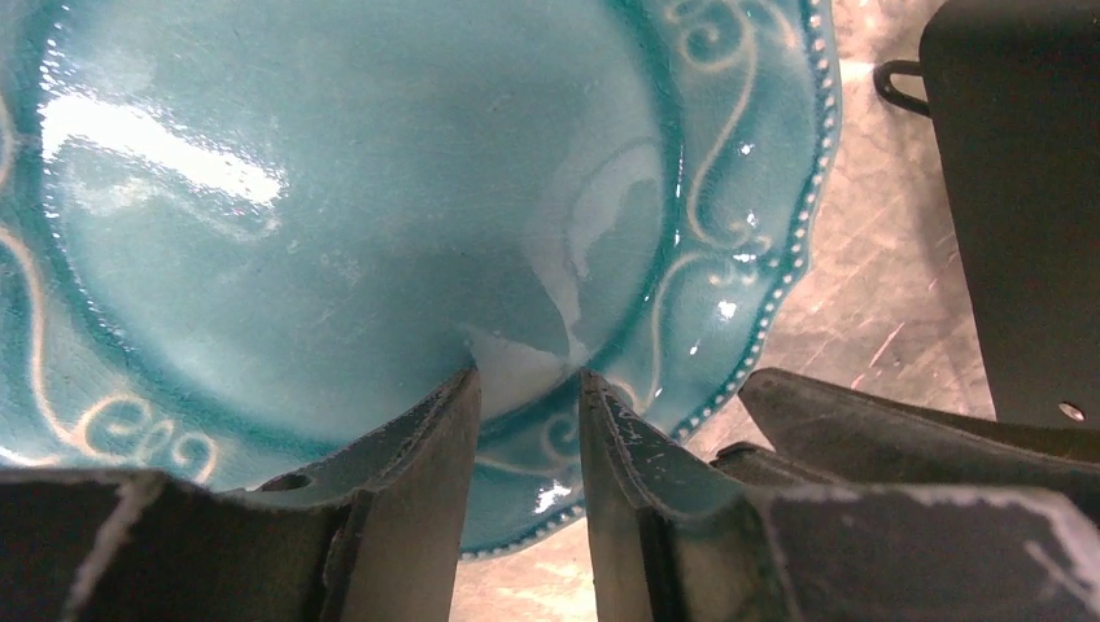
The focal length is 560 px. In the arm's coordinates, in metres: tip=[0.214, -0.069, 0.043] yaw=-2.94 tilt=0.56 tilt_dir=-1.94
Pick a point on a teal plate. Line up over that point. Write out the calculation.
Teal plate: at (349, 195)
Going straight down, the gripper lands at: (518, 367)
Offset right in the image ~ -0.038 m
Offset up in the image ~ 0.049 m
Image right, in the arm's axes = (cos(yaw), sin(yaw)) = (cos(-2.94), sin(-2.94)) = (-0.980, -0.200)
Image up, in the arm's axes = (-sin(yaw), cos(yaw)) = (0.200, -0.980)
Move = offset right * image right + offset up * image up = -0.038 * (-0.980, -0.200) + 0.049 * (0.200, -0.980) = (0.047, -0.040) m
Target = tip + move = (0.214, -0.069) + (0.047, -0.040) = (0.261, -0.109) m
Distance to move = sqrt(0.047**2 + (-0.040)**2) = 0.062 m
Lined up already (within 0.02 m)? 0.062 >= 0.02, so no
